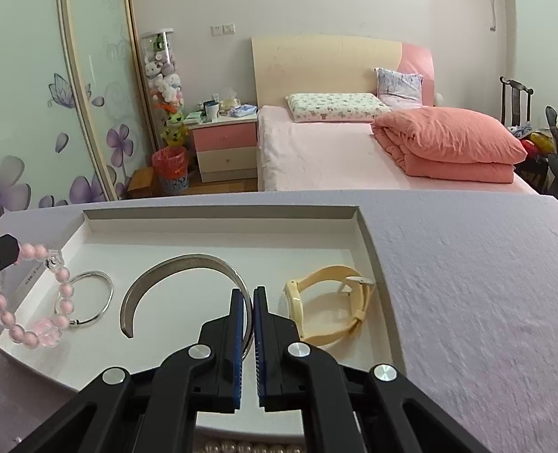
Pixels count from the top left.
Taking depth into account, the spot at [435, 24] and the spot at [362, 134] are 1.5 m apart.
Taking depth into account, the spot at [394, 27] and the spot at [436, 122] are 1.3 m apart.
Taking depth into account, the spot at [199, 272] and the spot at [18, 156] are 1.1 m apart.
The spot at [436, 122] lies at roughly 1.0 m from the camera.
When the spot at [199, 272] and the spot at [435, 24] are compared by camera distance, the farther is the spot at [435, 24].
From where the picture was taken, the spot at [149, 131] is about 2.0 m away.
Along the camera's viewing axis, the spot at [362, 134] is 1.5 m out.
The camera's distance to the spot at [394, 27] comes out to 1.7 m.
